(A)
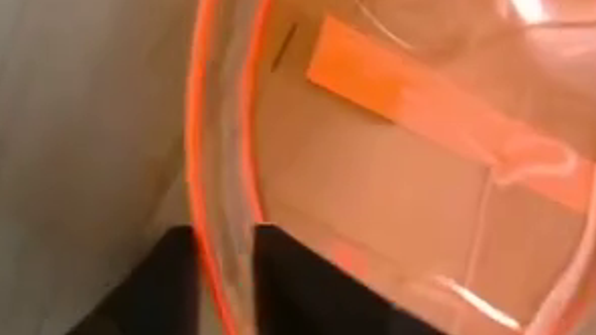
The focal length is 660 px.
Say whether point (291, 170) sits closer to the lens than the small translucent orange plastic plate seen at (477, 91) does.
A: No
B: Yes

B

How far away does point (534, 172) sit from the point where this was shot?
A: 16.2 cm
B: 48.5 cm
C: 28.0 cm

A

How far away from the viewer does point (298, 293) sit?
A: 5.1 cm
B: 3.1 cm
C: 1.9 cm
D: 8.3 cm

D

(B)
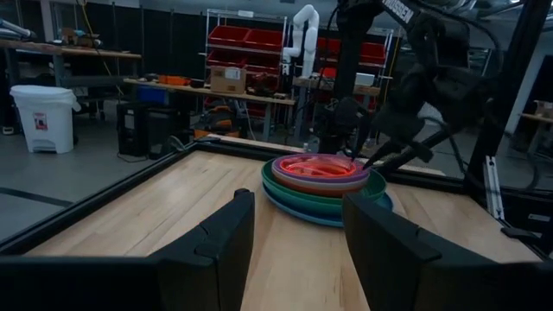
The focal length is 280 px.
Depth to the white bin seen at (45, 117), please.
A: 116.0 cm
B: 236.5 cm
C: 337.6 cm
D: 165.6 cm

B

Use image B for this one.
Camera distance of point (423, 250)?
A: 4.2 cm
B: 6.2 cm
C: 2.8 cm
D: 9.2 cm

B

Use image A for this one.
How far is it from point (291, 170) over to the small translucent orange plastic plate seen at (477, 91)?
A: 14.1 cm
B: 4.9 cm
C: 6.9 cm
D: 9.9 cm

B

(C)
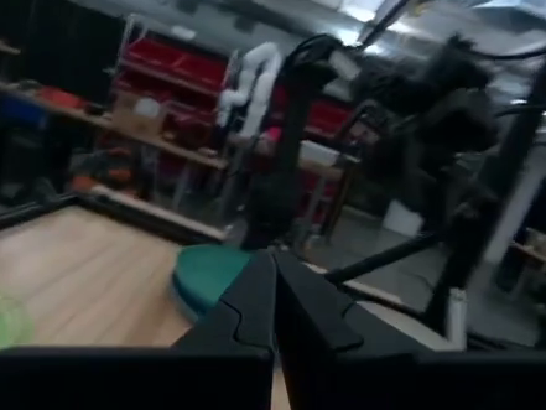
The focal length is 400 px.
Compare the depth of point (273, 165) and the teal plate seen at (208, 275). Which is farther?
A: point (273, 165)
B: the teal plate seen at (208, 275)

A

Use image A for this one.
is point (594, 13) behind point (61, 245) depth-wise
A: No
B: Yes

B

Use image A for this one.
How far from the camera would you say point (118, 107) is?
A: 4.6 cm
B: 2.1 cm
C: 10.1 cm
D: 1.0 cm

C

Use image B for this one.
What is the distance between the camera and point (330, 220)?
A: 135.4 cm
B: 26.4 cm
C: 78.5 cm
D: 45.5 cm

D

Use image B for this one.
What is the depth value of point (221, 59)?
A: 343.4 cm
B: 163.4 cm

A

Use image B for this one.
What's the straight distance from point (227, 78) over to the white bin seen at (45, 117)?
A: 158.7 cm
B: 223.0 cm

A

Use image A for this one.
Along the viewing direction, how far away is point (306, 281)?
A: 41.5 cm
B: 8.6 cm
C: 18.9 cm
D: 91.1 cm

B

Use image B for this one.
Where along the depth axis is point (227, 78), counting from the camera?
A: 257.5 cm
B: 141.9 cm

A

